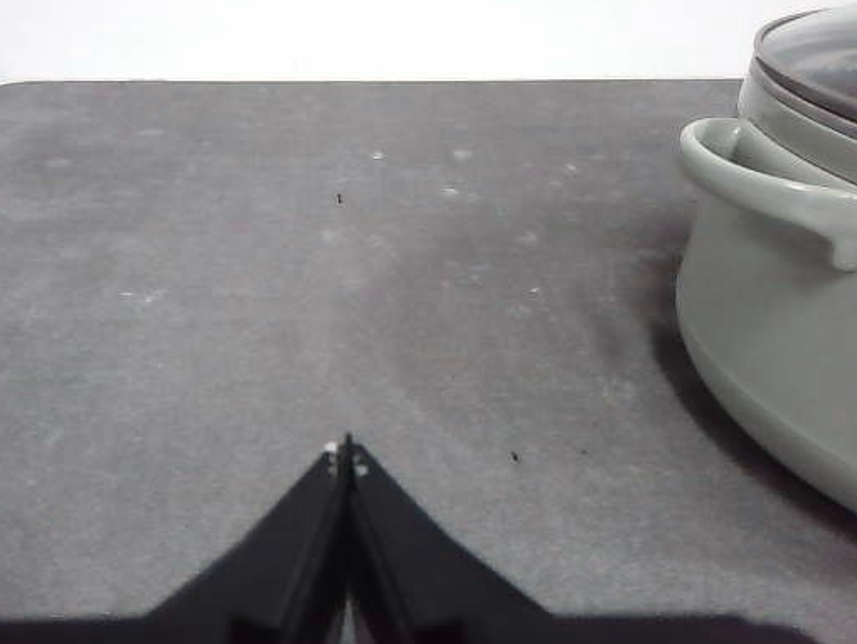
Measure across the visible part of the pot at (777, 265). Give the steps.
Real size ≈ 17.4 cm
Edge pixels: (774, 24), (774, 454)
Size in the image = 454 - 24 = 430 px
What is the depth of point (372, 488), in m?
0.112
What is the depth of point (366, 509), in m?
0.104
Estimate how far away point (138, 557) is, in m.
0.264
